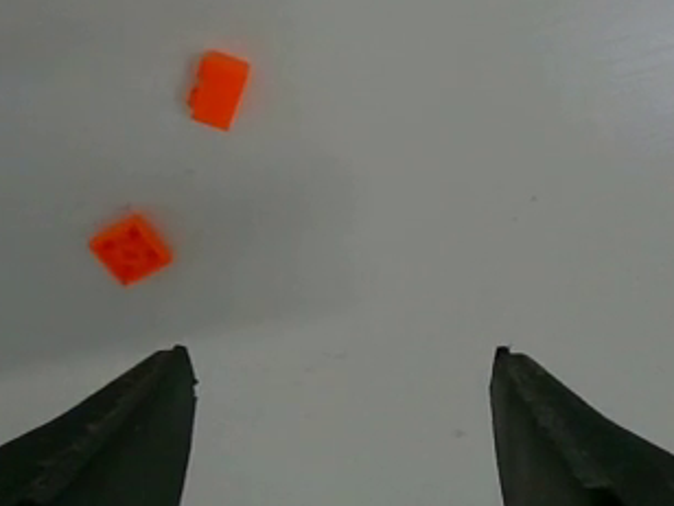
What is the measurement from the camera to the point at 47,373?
25.6cm

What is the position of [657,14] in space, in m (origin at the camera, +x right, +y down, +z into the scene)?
(0.077, -0.058, 0.204)

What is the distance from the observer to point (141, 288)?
24.1 centimetres

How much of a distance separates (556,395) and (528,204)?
0.121 metres

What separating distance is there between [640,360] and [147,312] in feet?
0.489

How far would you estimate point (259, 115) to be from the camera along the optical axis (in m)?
0.215

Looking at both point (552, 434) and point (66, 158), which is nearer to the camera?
point (552, 434)

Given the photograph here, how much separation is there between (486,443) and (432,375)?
0.036 metres

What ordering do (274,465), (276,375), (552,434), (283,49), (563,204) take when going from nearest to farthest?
(552,434) → (283,49) → (563,204) → (276,375) → (274,465)

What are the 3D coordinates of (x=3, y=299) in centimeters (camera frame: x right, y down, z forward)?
(-9.2, 1.3, 24.2)

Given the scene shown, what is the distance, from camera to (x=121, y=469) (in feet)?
0.357

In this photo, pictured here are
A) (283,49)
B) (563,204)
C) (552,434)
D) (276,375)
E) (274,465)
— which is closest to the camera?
(552,434)

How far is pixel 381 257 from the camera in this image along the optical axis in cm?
23.8

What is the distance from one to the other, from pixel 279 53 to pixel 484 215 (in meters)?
0.070

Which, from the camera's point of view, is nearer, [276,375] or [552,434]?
[552,434]

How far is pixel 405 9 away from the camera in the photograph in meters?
0.202

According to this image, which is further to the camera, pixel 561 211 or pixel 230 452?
pixel 230 452

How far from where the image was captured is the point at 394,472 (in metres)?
0.283

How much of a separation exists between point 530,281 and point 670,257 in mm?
41

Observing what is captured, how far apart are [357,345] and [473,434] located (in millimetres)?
54

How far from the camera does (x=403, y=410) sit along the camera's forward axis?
269 mm

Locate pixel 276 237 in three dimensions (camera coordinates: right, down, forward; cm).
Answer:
(-1.6, -0.4, 23.4)

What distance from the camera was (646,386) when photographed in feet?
0.875
